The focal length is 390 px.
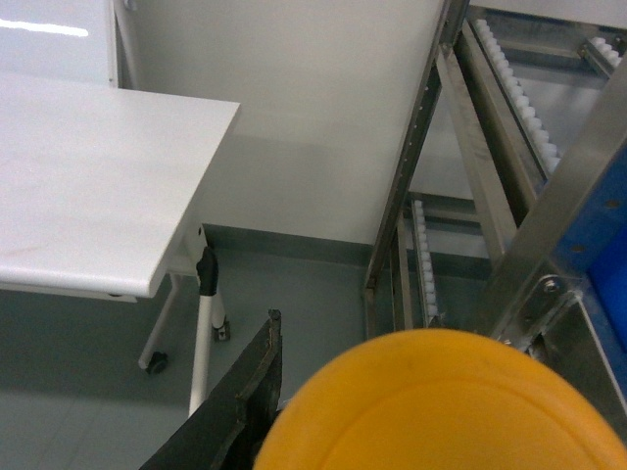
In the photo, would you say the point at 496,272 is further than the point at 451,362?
Yes

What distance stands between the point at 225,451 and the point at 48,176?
60.6 centimetres

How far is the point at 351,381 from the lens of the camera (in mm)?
68

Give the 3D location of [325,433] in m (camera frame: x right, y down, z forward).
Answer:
(0.001, 0.030, 0.062)

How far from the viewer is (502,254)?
454 millimetres

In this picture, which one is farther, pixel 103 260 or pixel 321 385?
pixel 103 260

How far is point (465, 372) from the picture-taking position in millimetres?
69

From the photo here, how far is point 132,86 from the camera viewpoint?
80.1cm

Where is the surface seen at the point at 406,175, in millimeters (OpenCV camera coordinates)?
(226, -183, 1033)

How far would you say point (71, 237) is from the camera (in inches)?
17.93

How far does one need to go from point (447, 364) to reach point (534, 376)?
1.5 centimetres

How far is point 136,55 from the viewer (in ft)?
2.57

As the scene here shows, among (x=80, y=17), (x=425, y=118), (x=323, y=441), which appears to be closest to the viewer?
(x=323, y=441)

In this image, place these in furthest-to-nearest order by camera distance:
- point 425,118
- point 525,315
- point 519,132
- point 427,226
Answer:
1. point 427,226
2. point 425,118
3. point 519,132
4. point 525,315

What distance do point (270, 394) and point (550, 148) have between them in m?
0.66

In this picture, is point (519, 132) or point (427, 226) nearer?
point (519, 132)

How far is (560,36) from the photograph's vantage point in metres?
0.97

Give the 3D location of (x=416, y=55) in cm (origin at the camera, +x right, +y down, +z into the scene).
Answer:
(24.9, -49.1, 100.5)

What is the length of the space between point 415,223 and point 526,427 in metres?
1.18

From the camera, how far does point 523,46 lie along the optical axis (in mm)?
975

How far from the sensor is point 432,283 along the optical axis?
1074mm

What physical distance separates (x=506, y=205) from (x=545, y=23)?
0.73 m

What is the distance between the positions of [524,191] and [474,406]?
0.52 metres
